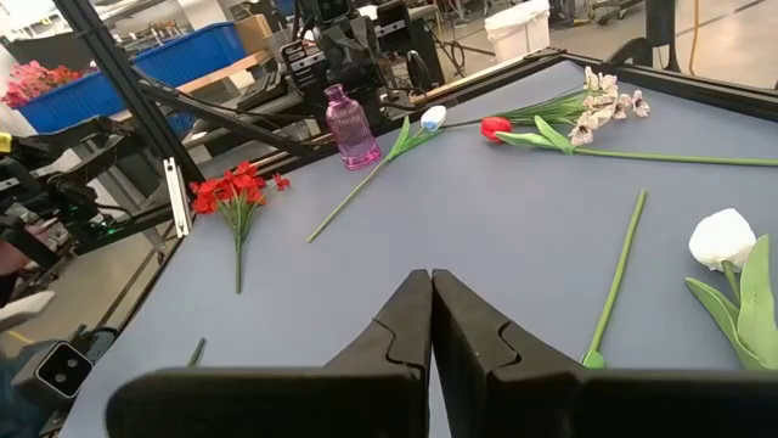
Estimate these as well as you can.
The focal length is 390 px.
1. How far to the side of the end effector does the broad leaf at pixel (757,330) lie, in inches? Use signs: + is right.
7.1
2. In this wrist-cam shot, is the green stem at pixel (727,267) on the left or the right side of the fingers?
right
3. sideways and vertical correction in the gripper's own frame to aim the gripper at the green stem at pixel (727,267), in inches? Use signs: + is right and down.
(7.8, 2.2)
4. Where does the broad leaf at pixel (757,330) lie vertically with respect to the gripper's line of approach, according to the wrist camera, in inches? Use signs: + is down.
2.7
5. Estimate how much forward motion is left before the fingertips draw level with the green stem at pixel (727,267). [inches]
4.8
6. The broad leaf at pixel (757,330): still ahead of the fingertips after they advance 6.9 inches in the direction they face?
no
